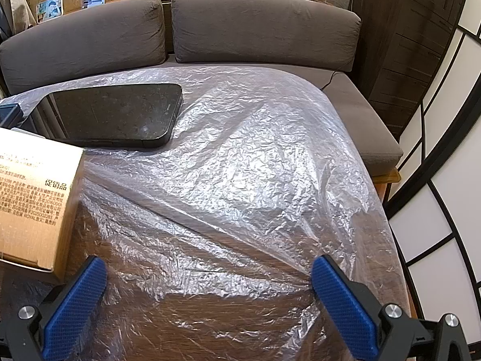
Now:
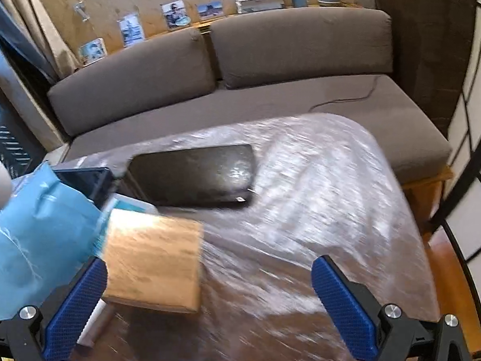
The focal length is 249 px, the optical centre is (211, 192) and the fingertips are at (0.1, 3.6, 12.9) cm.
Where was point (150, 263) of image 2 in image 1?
[3, 194]
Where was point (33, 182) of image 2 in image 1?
out of view
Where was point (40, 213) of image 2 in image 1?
out of view
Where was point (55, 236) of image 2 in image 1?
out of view
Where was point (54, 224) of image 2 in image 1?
out of view
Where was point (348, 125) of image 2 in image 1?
[300, 83]
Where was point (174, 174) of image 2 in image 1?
[83, 109]
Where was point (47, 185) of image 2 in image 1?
out of view
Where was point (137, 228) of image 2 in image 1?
[1, 147]
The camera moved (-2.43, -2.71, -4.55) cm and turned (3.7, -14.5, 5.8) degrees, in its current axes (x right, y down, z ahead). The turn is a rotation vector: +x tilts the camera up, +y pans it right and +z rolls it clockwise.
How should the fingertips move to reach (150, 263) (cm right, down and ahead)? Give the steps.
In image 1: (3, 194)
Lens distortion: too large to triangulate
Depth by eye ≈ 13.4 cm
Right of the camera ≈ -3.5 cm
Down from the camera ≈ 4.0 cm
From the fingertips = (right, down, depth) - fingertips = (-3.5, 4.0, 13.4) - (0.1, 3.6, 12.9) = (-3.6, 0.4, 0.5) cm
Would closing now pinch that exact spot? maybe
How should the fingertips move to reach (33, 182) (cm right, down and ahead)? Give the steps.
In image 1: out of view, so can't triangulate
Depth by eye ≈ 16.7 cm
Right of the camera ≈ -14.8 cm
Down from the camera ≈ -0.8 cm
From the fingertips = (right, down, depth) - fingertips = (-14.8, -0.8, 16.7) - (0.1, 3.6, 12.9) = (-14.9, -4.4, 3.8) cm
Would closing now pinch that exact spot? no
